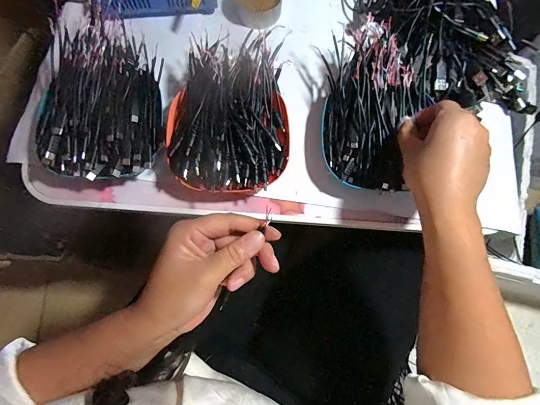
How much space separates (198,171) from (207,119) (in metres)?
0.055

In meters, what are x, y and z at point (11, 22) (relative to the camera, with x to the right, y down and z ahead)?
(-0.488, -0.340, 0.612)

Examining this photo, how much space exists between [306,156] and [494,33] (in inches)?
10.40

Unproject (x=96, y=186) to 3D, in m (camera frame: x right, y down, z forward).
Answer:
(-0.203, -0.020, 0.382)

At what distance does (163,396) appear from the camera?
27.7 cm

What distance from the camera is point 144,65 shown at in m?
0.382

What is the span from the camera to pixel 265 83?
14.73 inches

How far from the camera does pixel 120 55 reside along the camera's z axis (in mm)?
373

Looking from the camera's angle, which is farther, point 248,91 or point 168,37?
point 168,37

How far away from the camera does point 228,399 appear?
28.7 centimetres

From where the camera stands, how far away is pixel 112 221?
961 mm

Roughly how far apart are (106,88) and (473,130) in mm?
371

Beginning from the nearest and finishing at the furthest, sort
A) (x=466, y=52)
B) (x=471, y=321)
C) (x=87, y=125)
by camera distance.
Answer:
1. (x=471, y=321)
2. (x=87, y=125)
3. (x=466, y=52)

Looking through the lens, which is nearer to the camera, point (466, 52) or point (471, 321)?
point (471, 321)

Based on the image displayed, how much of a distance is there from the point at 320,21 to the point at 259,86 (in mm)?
173

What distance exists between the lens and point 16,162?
391 mm

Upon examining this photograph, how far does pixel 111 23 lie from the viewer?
382mm

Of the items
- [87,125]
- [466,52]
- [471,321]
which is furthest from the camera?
[466,52]

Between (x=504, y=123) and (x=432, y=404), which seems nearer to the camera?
(x=432, y=404)

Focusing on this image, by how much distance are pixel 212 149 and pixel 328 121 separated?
14.0 cm

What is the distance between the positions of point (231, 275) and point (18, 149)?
31.8 centimetres

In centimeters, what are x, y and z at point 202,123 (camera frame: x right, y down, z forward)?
(-7.1, -8.3, 34.4)

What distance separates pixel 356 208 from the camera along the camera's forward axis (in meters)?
0.390
